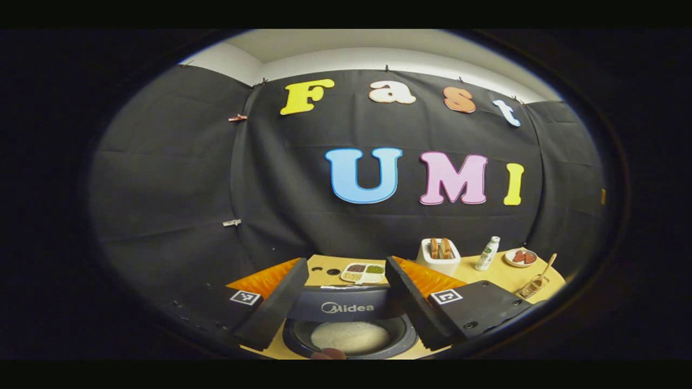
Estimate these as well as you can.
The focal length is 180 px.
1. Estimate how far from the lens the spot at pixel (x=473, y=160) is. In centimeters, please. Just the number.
66.5
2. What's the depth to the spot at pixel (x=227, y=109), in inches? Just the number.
25.8
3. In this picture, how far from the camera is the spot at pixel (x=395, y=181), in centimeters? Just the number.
74.3
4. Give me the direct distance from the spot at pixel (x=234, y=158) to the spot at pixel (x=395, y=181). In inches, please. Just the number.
33.2
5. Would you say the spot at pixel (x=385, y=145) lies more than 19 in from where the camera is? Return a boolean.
True
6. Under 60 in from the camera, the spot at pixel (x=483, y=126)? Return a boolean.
True
